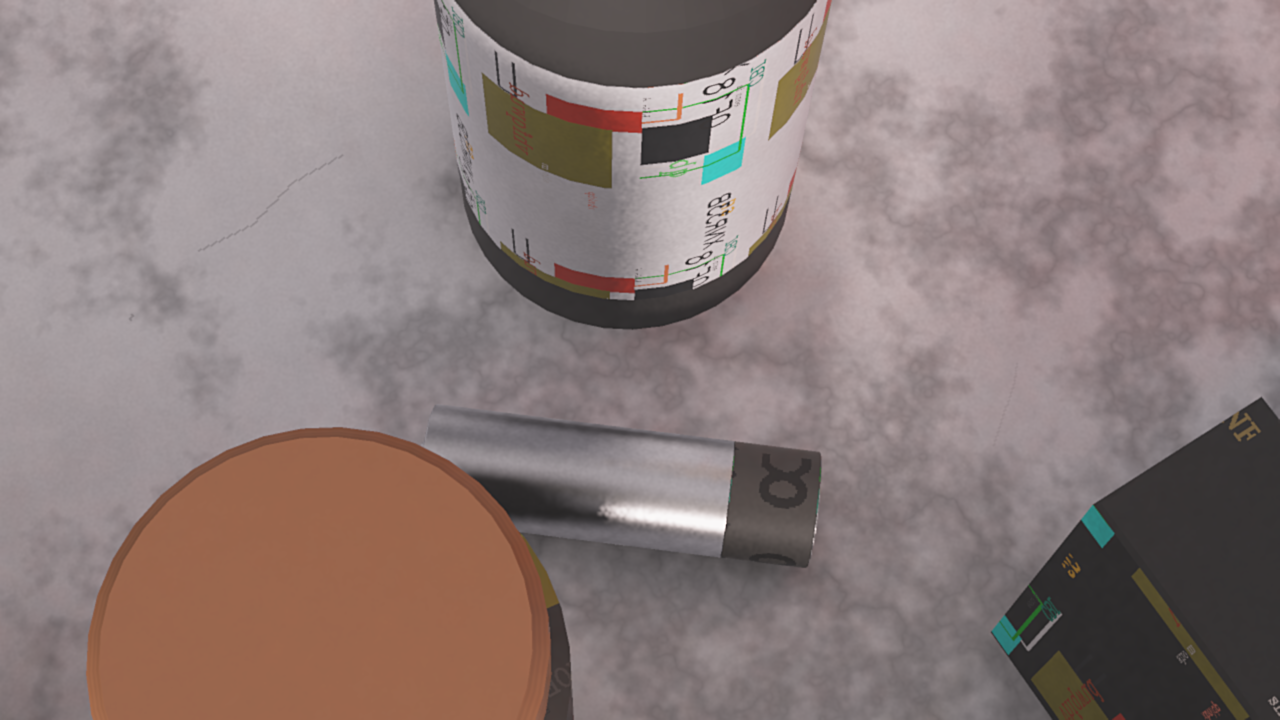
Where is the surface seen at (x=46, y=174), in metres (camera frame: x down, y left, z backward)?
(-0.036, 0.116, -0.392)

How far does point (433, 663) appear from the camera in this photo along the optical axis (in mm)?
241

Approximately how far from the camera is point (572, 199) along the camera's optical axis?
332 millimetres

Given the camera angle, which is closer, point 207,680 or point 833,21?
point 207,680

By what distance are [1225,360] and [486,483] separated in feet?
0.471

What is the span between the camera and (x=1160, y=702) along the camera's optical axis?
12.01 inches

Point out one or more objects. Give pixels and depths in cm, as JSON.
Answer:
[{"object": "battery", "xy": [638, 484], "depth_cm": 35.0}]

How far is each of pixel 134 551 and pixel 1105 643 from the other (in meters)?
0.152

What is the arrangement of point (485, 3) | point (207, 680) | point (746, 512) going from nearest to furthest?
1. point (207, 680)
2. point (485, 3)
3. point (746, 512)

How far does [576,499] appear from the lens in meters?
0.351

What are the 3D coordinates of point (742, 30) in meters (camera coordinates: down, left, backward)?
(-0.047, -0.015, -0.286)

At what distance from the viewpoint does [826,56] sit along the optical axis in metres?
0.405

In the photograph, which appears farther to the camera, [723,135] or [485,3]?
[723,135]

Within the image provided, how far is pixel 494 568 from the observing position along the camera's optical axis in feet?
0.803

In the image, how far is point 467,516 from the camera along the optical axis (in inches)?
9.73

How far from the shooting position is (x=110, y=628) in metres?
0.241

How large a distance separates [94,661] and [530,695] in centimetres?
5.2

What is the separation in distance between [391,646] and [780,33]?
110mm
